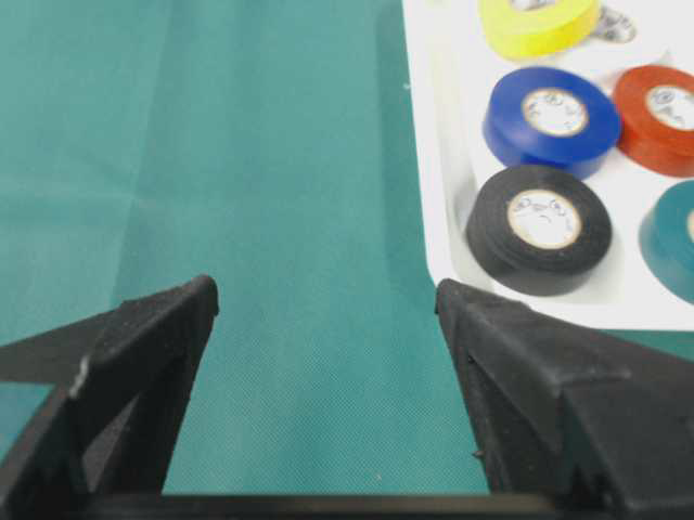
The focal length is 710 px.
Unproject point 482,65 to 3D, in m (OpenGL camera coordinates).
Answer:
(0.087, 0.128, -0.440)

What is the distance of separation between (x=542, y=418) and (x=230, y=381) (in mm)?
232

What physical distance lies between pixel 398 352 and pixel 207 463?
9.9 centimetres

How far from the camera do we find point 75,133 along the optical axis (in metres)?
0.39

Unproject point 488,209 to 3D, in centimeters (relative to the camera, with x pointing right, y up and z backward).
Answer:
(7.3, 3.1, -35.4)

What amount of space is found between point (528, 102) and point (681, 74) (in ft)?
0.34

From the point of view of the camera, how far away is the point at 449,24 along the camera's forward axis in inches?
18.06

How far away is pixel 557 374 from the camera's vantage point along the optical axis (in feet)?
0.31

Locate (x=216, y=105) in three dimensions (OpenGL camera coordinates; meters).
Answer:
(-0.073, 0.096, -0.408)

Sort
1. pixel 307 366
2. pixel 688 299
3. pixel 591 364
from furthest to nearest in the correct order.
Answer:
pixel 688 299 > pixel 307 366 > pixel 591 364

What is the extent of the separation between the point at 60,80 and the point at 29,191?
83mm

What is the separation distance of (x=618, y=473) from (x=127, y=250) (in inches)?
12.00

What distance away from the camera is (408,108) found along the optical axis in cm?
41.8

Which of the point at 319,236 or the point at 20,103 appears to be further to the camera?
the point at 20,103

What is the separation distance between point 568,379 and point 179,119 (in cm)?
34.6

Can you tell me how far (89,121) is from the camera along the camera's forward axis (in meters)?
0.39

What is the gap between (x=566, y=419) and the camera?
0.300 feet

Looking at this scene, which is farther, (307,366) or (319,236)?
(319,236)

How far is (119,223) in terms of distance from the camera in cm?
35.7

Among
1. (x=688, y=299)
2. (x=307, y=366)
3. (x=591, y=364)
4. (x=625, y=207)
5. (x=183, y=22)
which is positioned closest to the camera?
(x=591, y=364)

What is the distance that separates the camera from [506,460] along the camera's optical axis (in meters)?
0.12

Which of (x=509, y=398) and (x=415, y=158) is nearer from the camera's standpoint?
(x=509, y=398)

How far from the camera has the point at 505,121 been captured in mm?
389
